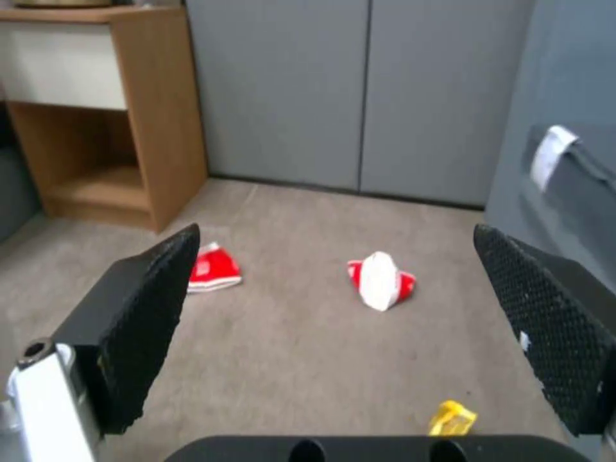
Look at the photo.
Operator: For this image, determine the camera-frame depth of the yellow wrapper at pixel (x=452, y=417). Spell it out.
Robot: Fifty centimetres
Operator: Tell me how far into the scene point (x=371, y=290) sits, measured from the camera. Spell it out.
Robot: Sixty-nine centimetres
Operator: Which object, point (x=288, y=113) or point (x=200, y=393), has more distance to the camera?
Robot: Point (x=288, y=113)
